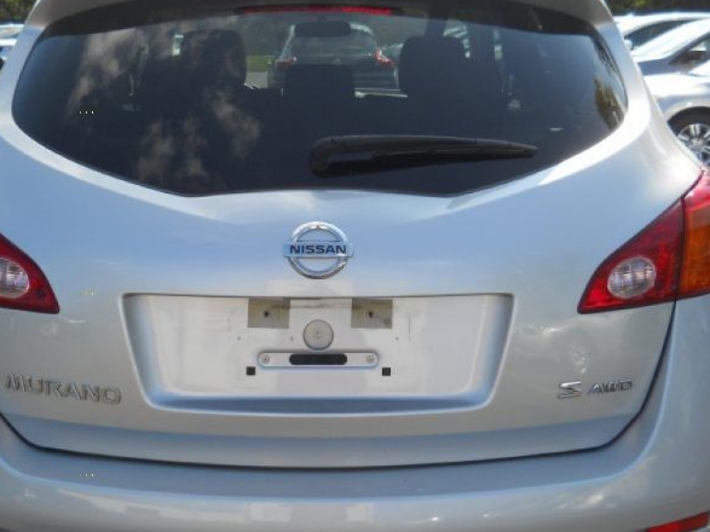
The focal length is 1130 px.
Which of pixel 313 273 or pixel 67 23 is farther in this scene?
pixel 67 23

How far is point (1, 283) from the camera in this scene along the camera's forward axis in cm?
249

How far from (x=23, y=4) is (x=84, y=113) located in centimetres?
7133

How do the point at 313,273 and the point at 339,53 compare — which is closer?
the point at 313,273

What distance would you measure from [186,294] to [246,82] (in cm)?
58

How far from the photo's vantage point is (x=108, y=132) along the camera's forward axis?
2595mm

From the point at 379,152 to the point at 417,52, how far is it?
0.46 meters

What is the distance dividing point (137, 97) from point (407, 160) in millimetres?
656

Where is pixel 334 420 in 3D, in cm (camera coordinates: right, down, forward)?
(-4, 33, 242)

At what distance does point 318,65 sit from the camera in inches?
108

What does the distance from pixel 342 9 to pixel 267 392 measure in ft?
3.17

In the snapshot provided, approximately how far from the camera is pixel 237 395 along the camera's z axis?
244 cm

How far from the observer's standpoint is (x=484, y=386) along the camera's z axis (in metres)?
2.46

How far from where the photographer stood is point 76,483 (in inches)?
94.4

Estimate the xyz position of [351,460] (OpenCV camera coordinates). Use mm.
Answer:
(-8, 411, 2420)

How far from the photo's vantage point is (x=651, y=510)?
8.15ft

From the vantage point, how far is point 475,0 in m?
2.79

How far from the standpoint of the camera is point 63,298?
2441 mm

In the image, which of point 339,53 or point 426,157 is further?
point 339,53

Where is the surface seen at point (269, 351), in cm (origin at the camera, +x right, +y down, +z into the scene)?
(-18, 18, 243)

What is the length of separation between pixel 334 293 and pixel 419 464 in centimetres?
41
